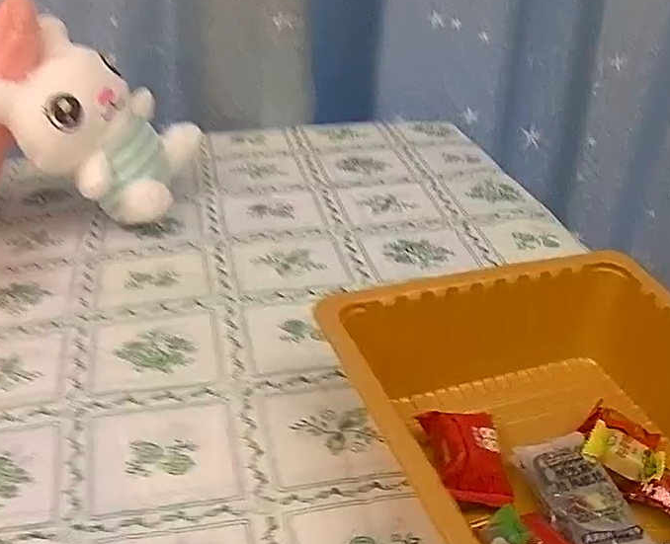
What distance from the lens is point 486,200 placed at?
0.64 metres

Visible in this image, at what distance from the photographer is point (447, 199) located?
635mm

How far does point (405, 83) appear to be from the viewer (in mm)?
834

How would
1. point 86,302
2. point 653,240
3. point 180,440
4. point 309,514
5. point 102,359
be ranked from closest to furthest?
point 309,514
point 180,440
point 102,359
point 86,302
point 653,240

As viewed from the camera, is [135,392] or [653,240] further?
[653,240]

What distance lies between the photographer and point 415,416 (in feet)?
1.33

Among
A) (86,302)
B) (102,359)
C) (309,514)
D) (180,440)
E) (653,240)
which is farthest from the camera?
(653,240)

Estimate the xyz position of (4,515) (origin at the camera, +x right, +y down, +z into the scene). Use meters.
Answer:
(-0.172, 0.117, 0.335)

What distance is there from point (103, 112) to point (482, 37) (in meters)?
0.44

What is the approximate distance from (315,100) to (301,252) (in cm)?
28.8

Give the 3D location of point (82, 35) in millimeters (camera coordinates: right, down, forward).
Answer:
(-292, -278, 788)

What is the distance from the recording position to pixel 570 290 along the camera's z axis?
1.436 ft

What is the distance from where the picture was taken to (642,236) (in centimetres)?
91.8

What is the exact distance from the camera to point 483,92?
831 mm

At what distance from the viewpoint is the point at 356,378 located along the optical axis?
341 mm

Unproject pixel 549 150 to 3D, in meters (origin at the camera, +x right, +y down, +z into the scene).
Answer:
(0.266, -0.158, 0.899)

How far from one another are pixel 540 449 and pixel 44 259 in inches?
15.33

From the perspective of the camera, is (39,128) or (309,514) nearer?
(309,514)

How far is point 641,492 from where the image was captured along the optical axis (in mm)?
341

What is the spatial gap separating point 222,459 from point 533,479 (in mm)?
160

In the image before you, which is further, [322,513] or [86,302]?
[86,302]

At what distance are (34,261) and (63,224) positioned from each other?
0.187ft

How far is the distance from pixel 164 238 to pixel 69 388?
0.18 m
